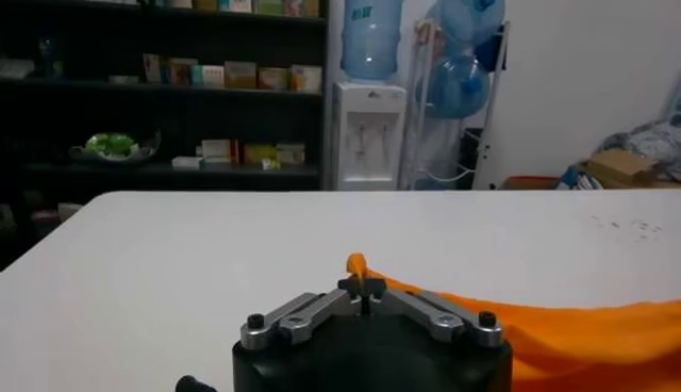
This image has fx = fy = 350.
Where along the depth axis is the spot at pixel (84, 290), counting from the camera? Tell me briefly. Close to 0.37 m.
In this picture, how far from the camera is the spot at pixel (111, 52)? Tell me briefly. 1.68 m, roughly.
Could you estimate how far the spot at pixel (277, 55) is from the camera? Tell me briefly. About 1.79 m from the camera.
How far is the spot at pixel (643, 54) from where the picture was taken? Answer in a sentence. It's roughly 2.01 m from the lens.
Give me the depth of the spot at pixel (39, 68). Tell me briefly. Somewhere near 1.57 m.
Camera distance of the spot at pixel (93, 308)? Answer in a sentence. That's 0.35 m.
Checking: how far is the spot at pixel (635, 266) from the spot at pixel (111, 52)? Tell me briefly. Close to 2.11 m.
